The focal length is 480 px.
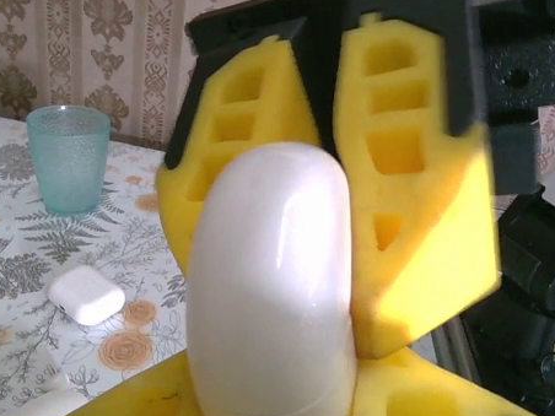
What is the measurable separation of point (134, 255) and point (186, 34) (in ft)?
1.09

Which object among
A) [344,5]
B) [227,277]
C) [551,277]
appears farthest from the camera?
[551,277]

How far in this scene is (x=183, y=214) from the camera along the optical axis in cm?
9.0

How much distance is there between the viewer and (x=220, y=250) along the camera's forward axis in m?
0.06

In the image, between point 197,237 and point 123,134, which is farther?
point 123,134

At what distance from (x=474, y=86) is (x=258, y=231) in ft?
0.15

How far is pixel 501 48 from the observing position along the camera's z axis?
0.12 metres

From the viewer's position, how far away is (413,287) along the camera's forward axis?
0.241ft

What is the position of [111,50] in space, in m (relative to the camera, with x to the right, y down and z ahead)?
(-0.233, -0.220, 0.665)

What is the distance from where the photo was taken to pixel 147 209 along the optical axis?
53.9 centimetres

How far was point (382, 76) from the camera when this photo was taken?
0.294 feet

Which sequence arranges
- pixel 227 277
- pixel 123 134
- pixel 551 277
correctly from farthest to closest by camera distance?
pixel 123 134, pixel 551 277, pixel 227 277

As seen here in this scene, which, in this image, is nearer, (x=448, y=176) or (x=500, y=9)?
(x=448, y=176)

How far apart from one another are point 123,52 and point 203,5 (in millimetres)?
135

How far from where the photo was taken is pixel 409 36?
92 mm

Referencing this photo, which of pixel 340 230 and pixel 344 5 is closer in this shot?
pixel 340 230

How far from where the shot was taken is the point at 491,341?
0.42 m

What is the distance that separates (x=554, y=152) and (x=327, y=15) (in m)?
0.68

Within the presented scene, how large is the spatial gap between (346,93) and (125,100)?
2.188 feet

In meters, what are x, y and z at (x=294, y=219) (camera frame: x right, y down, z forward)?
(0.002, 0.001, 0.063)

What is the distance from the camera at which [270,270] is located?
0.06 meters

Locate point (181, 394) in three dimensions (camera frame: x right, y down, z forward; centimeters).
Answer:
(-1.4, 2.8, 7.2)

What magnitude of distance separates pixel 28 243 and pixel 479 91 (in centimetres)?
46.3
